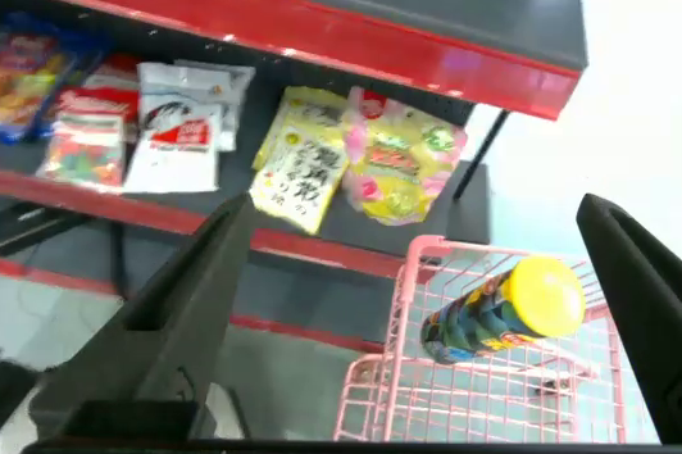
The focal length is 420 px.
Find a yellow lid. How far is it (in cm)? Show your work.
Location: (546, 298)
Edge pixels: (516, 265), (577, 326)
Apparent size = √((577 − 516)² + (326 − 265)²) = 86 px
Real size ≈ 6.8 cm
Distance = focal length × real size / apparent size = 420 × 6.8 / 86 = 33.2 cm
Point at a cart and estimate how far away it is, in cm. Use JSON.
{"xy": [469, 396], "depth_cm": 100.9}
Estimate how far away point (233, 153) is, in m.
0.70
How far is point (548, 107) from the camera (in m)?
0.32
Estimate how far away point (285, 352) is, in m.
1.04
